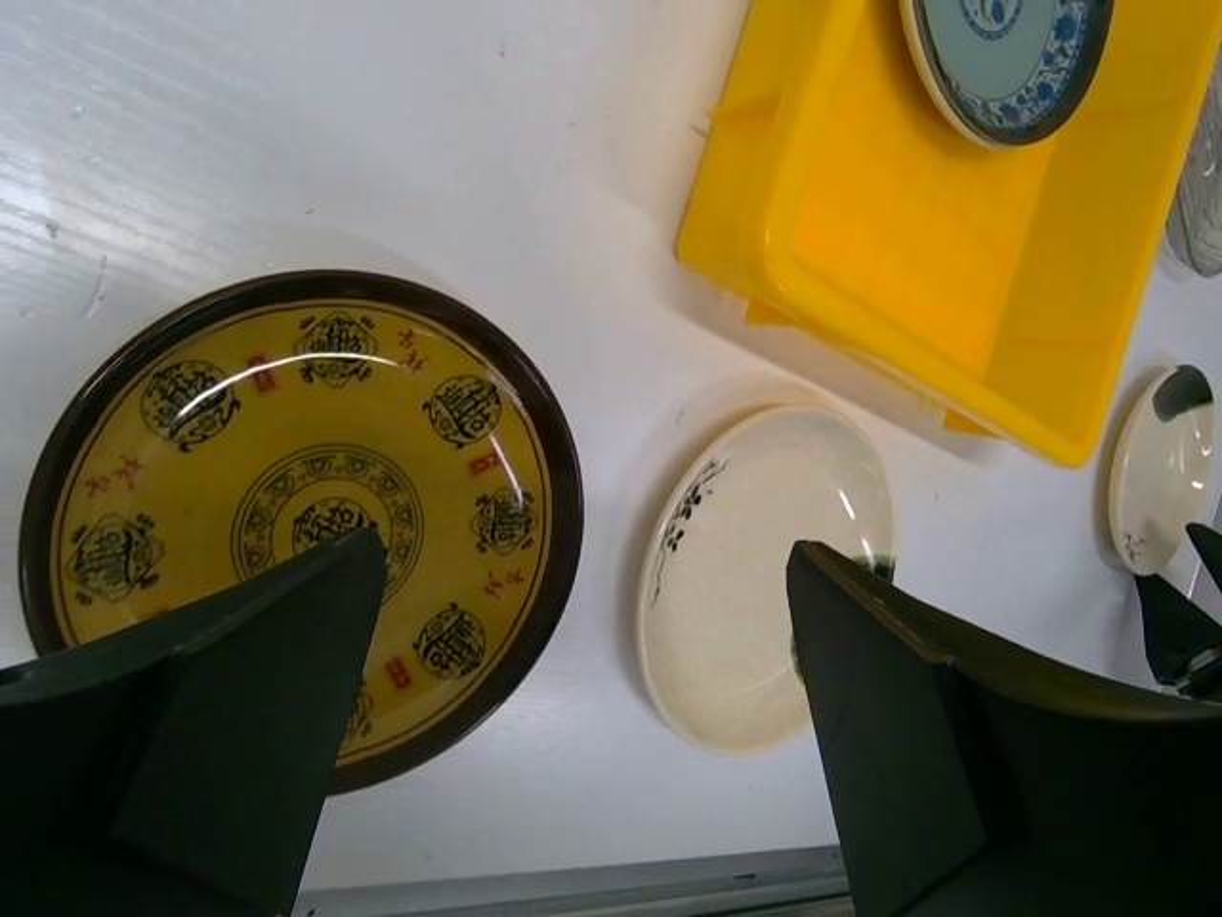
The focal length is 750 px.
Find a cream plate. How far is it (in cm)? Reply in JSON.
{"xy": [791, 476], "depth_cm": 32.8}
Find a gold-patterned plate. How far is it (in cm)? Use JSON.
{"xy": [298, 409], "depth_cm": 20.9}
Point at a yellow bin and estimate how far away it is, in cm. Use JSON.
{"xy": [978, 272], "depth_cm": 38.5}
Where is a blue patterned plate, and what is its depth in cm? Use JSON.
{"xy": [1007, 67], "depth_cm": 35.0}
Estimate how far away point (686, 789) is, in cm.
32.9
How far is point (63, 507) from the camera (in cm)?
17.5
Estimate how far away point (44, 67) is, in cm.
17.0
